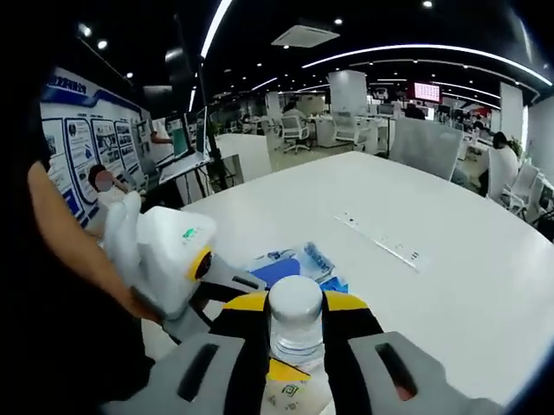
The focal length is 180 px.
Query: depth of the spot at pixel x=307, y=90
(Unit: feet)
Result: 16.6 feet
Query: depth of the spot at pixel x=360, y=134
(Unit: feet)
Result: 8.8 feet
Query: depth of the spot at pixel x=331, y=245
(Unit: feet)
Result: 1.4 feet
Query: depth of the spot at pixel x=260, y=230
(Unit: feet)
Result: 1.7 feet
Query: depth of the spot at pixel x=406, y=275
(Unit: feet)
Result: 1.0 feet
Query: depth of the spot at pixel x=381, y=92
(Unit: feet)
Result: 8.8 feet
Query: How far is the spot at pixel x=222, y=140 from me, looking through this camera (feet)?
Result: 8.6 feet
